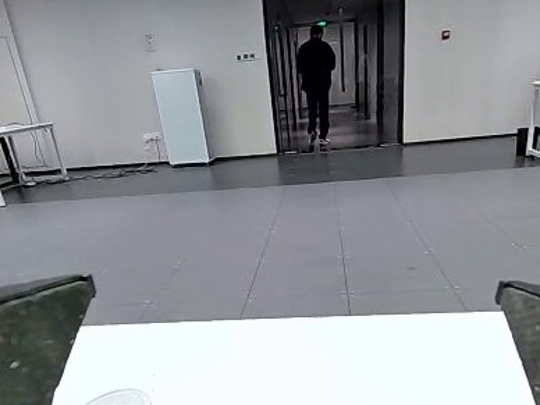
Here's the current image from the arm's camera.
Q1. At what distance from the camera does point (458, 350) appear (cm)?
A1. 34.6 cm

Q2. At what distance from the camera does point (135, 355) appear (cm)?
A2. 38.9 cm

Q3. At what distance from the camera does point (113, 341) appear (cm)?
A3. 41.8 cm

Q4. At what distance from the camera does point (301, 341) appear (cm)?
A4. 38.3 cm

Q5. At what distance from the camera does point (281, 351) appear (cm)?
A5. 37.2 cm

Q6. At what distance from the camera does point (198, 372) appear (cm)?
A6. 35.5 cm

